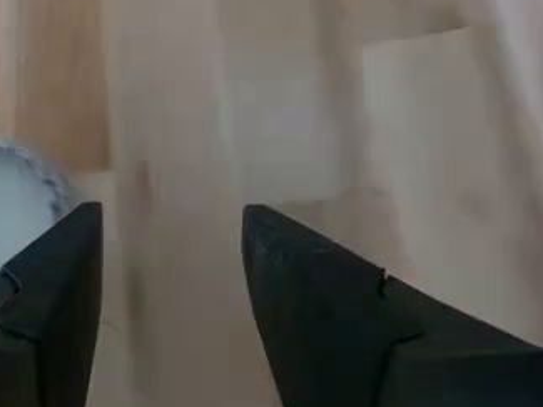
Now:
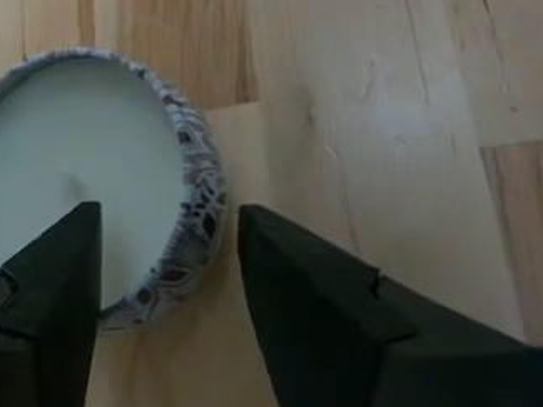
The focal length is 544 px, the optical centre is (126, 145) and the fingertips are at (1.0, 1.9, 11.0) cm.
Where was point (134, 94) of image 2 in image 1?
[25, 178]
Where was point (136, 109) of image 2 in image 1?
[25, 190]
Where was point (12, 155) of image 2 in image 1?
out of view
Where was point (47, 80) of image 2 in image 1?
out of view
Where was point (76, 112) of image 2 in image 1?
out of view
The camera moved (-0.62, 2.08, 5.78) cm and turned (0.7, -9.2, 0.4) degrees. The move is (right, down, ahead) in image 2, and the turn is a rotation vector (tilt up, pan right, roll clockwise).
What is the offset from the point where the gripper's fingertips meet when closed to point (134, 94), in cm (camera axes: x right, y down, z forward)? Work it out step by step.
Match in image 1: (25, 178)
Lens distortion: small
With the camera's turn undone = (25, 178) rotated by (-0.7, 9.2, -0.4) degrees = (114, 184)
Disparity in y = 184 − 94 = 90 px
Pixels from centre = 184 − 145 = 39 px
Depth = (focal length × move down − pixels from centre × move ahead) ÷ disparity = (544 × 2.08 − 39 × 5.78) ÷ 90 = (1131.52 − 225.42) ÷ 90 = 906.1 ÷ 90 = 10.1 cm
Right of the camera = (x − centre x) × depth ÷ focal length = (134 − 126) × 10.1 ÷ 544 = 0.1 cm
Down from the camera = (y − centre y) × depth ÷ focal length = (94 − 145) × 10.1 ÷ 544 = -0.9 cm
From the fingertips = (right, down, depth) − fingertips = (0.1, -0.9, 10.1) − (1.0, 1.9, 11.0) = (-0.9, -2.8, -0.9) cm
Would the fingertips close on that exact spot? no
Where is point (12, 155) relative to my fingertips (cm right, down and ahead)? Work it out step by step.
Match in image 1: out of view, so can't triangulate
Estimated depth ≈ 11.8 cm
Right of the camera = (x − centre x) × depth ÷ focal length = (12 − 126) × 11.8 ÷ 544 = -2.5 cm
Down from the camera = (y − centre y) × depth ÷ focal length = (155 − 145) × 11.8 ÷ 544 = 0.2 cm
From the fingertips = (right, down, depth) − fingertips = (-2.5, 0.2, 11.8) − (1.0, 1.9, 11.0) = (-3.5, -1.7, 0.8) cm
Would the fingertips close on that exact spot? maybe
